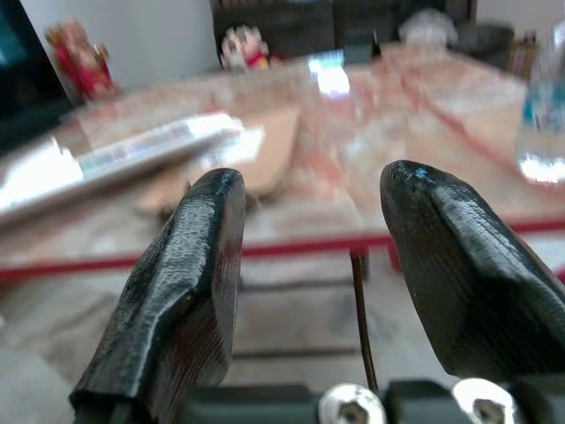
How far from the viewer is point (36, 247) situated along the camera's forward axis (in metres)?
0.364

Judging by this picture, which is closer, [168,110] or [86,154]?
[86,154]

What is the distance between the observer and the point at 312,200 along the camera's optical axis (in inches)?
13.81

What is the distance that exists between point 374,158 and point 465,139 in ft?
0.362

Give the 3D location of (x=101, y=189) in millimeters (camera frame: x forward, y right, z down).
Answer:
(424, -212, -22)

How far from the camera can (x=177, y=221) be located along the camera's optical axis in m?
0.065

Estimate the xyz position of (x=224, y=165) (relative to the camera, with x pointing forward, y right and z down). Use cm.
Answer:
(41.6, -6.5, -4.9)

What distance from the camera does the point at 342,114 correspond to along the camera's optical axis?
55.2 cm

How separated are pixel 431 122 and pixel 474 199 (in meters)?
0.453

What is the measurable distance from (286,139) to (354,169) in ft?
0.339

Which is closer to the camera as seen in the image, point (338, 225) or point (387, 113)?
point (338, 225)

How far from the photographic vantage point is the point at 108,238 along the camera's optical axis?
355 mm

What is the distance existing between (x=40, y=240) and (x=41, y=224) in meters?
0.037

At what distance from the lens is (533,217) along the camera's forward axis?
0.912 ft

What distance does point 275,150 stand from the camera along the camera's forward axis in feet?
1.390

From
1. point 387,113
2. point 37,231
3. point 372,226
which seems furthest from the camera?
point 387,113

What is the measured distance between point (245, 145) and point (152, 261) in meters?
0.413

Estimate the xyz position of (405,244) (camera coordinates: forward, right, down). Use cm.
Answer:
(8.2, 2.9, 0.8)

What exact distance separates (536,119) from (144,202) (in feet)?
1.254

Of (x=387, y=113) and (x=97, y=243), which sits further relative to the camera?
(x=387, y=113)

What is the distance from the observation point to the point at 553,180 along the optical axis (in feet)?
0.972

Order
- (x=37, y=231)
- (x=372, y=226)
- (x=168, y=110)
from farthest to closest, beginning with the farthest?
(x=168, y=110)
(x=37, y=231)
(x=372, y=226)

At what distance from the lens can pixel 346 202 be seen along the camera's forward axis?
33.8 cm
